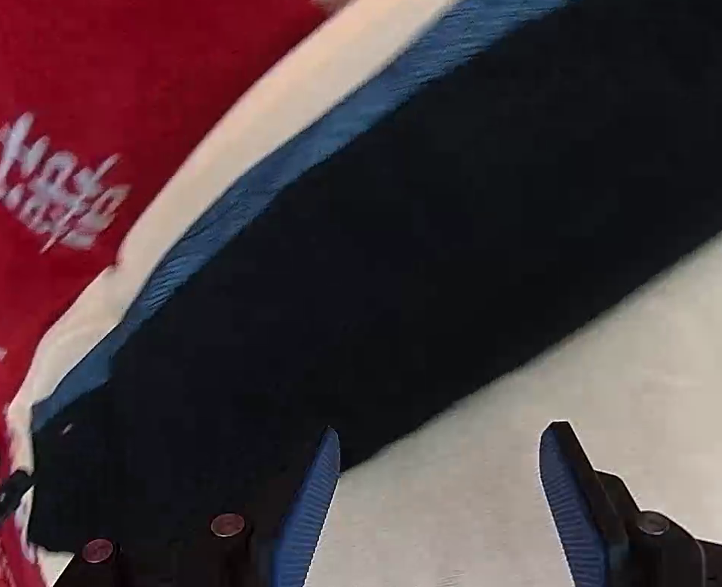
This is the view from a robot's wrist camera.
How far off is the pale peach cloth at (713, 406) from whoever took this picture (centimetres)? -> 13.3 centimeters
Is the spot at pixel (634, 440) nearer than 8 centimeters to the camera or not? -> No
How far off is the spot at pixel (611, 7) from whoever took this picture (centimetres)? -> 17.3 centimeters
Does the spot at pixel (66, 477) lie beyond 80 centimeters of the camera? -> No
I'm checking: the spot at pixel (214, 287) further than 60 centimeters from the camera? -> No
